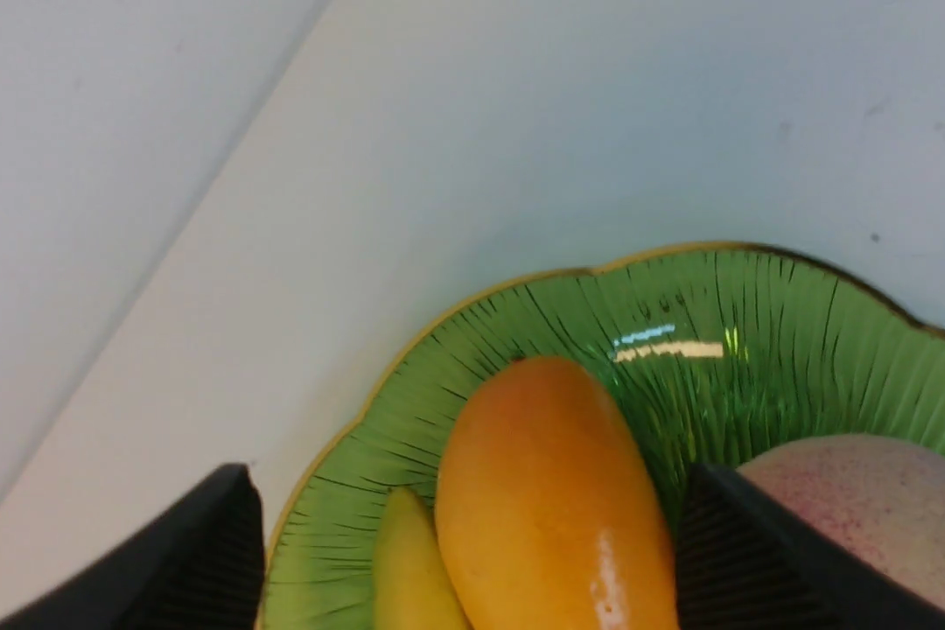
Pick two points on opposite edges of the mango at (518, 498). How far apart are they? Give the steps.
Physical size ~ 6.1 cm
Edges: (435, 504), (654, 490)
Apparent size = sqrt((654 - 435)**2 + (504 - 490)**2) = 219 px
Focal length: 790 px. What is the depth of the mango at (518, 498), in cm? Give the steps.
Depth = focal length * physical size / apparent size = 790 * 6.1 / 219 = 22.0 cm
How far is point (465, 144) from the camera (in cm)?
31.6
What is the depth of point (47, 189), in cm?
27.8
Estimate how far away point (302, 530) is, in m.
0.240
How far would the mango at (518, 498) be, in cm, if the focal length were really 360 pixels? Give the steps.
Depth = focal length * physical size / apparent size = 360 * 6.1 / 219 = 10.0 cm
